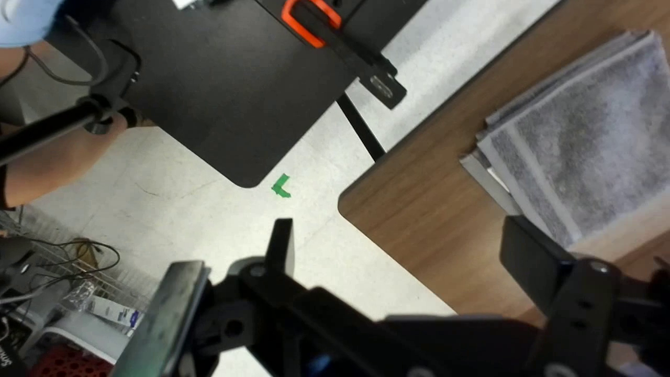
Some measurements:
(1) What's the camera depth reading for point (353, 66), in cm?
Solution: 25.2 centimeters
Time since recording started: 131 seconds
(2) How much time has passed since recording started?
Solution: 131 seconds
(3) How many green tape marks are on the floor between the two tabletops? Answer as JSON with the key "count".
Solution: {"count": 1}
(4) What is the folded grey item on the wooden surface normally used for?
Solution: Wiping or drying things
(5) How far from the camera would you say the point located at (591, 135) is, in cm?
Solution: 37.1 centimeters
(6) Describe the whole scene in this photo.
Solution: The camera looks down at a pale floor between a black tabletop and a brown wood-grain tabletop, with a folded grey towel on the wooden one. An orange and black object rests on the black top, and part of a person's arm shows at the left. Dark gripper parts fill the bottom edge, and cables and other clutter sit at the lower left.
